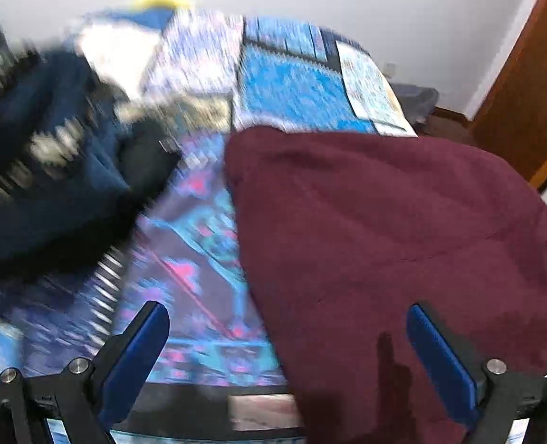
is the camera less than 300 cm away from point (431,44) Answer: yes
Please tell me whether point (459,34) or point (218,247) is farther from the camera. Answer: Point (459,34) is the more distant one.
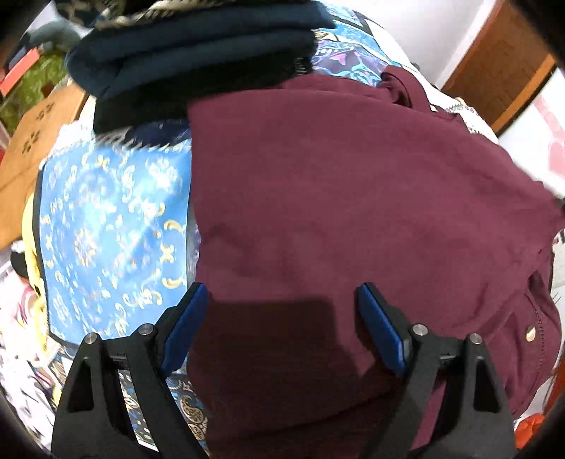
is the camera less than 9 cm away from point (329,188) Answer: no
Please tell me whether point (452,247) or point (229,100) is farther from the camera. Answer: Point (229,100) is the more distant one.
